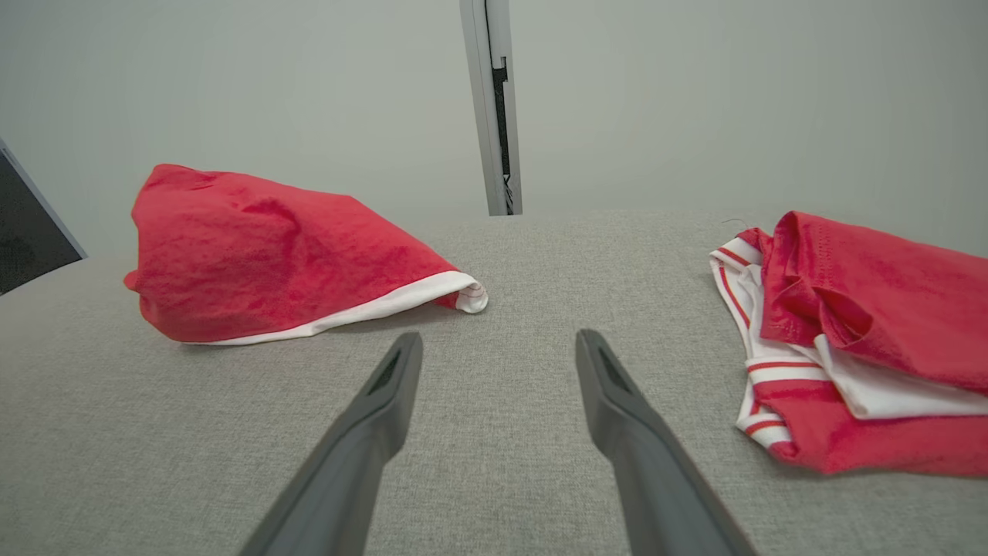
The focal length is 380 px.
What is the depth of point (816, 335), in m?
0.198
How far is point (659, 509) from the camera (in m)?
0.062
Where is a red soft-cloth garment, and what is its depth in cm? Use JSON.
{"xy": [275, 263], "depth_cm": 24.7}
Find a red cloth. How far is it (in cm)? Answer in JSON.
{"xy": [873, 288], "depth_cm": 19.8}
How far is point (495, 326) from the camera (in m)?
0.249
